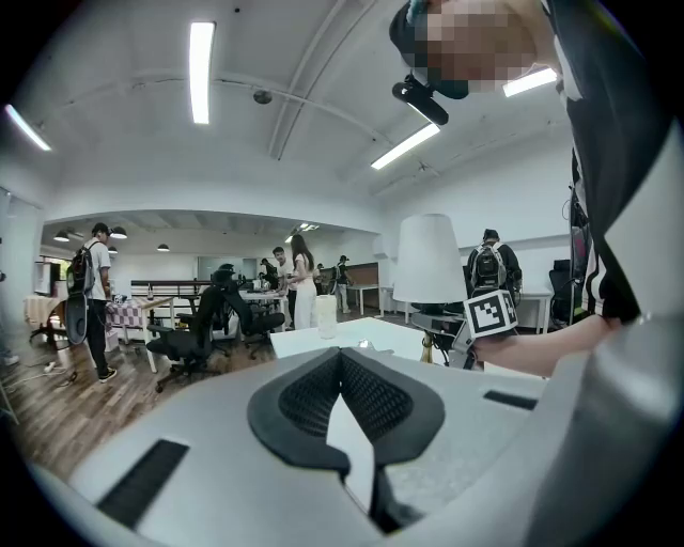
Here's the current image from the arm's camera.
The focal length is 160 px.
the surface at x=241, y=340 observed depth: 2220 millimetres
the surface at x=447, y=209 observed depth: 2732 millimetres
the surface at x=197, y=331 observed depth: 1029 millimetres
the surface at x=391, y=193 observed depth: 3749 millimetres
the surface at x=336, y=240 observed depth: 5744 millimetres
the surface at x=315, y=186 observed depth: 3084 millimetres
